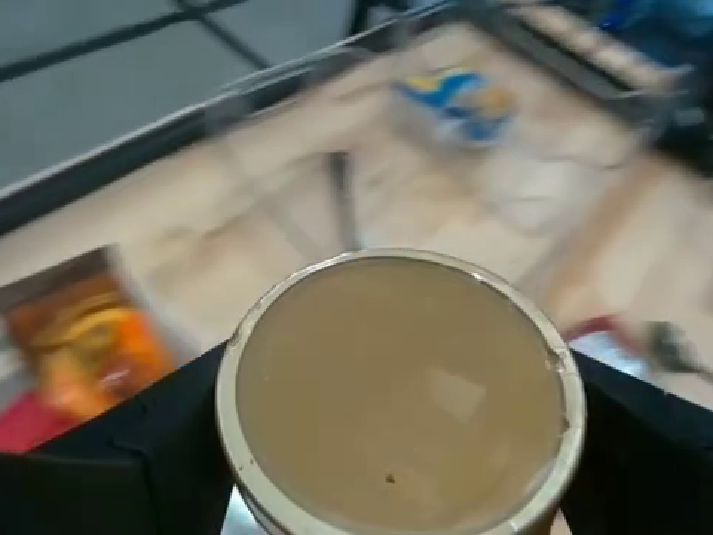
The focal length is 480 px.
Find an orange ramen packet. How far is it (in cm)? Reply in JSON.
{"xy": [94, 351], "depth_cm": 25.6}
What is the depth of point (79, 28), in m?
1.82
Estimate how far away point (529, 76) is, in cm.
66.6
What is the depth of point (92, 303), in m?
0.26
